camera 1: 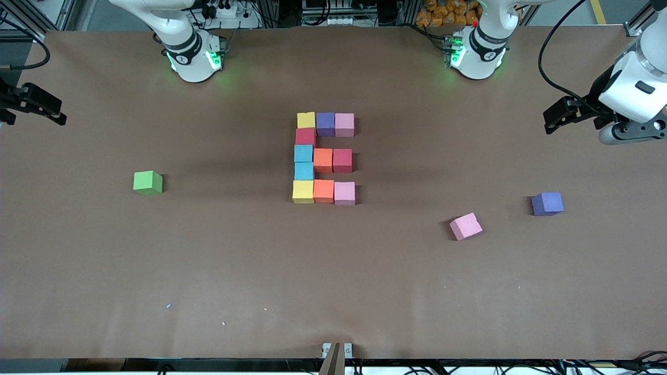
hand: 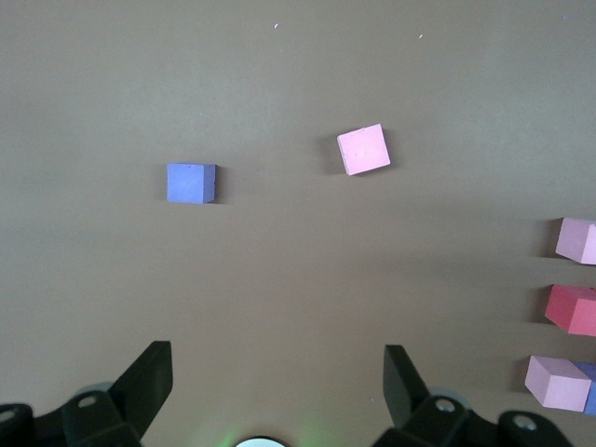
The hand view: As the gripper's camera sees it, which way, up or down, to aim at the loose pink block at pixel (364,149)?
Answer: As shown by the wrist cam, the gripper reaches the loose pink block at pixel (364,149) in aim by moving up.
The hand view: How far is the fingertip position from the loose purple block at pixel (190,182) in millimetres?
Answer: From the fingertips, the distance to the loose purple block at pixel (190,182) comes to 442 mm.
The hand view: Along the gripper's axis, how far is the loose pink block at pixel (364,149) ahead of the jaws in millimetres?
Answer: Looking down the gripper's axis, the fingertips are behind the loose pink block at pixel (364,149) by 373 mm.
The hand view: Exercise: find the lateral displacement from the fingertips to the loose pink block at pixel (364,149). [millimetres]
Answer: To be in line with the loose pink block at pixel (364,149), the fingertips should slide 102 mm right.
